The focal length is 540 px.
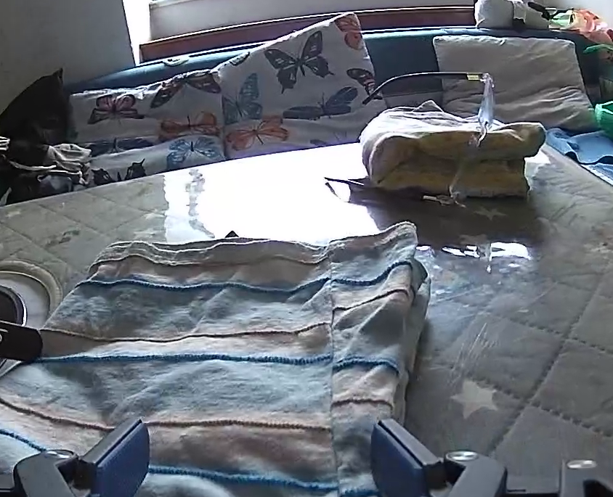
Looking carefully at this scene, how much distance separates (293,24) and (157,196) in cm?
194.2

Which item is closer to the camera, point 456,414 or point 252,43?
point 456,414

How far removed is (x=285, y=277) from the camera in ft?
0.951

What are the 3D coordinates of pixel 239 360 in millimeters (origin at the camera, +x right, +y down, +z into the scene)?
(-28, 48, 225)

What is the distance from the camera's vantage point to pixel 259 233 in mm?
421

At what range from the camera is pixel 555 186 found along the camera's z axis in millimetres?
453

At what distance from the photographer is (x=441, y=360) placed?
0.835ft

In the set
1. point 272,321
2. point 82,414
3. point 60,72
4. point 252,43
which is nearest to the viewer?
point 82,414

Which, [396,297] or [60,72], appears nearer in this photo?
[396,297]

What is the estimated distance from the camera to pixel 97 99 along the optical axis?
1.887 meters

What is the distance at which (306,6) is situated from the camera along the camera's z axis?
2.550 m

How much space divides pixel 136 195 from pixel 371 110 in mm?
1468

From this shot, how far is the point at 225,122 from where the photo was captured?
1.894 m

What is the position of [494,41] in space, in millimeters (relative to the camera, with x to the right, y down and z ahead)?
(729, -803, 1887)

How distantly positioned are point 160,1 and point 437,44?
1.434m

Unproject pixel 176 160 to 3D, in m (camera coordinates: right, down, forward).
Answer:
(-0.428, -0.298, 1.756)

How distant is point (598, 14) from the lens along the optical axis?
6.907 ft

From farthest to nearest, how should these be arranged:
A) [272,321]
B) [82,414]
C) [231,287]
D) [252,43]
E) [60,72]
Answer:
1. [252,43]
2. [60,72]
3. [231,287]
4. [272,321]
5. [82,414]

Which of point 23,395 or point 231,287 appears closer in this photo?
point 23,395

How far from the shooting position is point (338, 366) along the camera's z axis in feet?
0.673

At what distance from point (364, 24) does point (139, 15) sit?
1007 mm

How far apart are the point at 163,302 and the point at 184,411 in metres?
0.100

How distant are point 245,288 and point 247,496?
142mm
